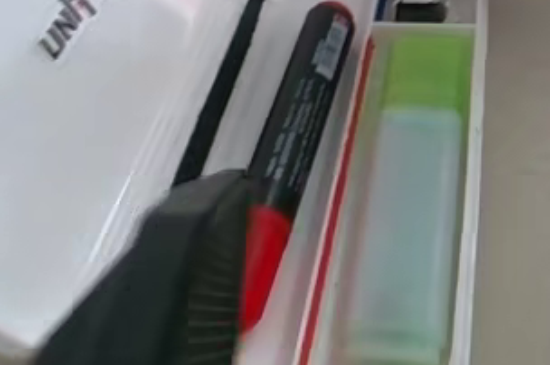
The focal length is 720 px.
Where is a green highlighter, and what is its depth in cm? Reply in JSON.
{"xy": [404, 273], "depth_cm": 18.4}
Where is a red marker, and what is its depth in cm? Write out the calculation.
Position in the image: (295, 123)
Opposite edges: (253, 154), (308, 172)
Size in the image = sqrt((308 - 253)^2 + (172 - 154)^2) = 58 px
Physical size ≈ 1.6 cm
Depth = focal length * physical size / size in the image = 720 * 1.6 / 58 = 19.9 cm
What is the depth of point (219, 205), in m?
0.094
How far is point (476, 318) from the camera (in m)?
0.183
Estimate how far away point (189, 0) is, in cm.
24.7
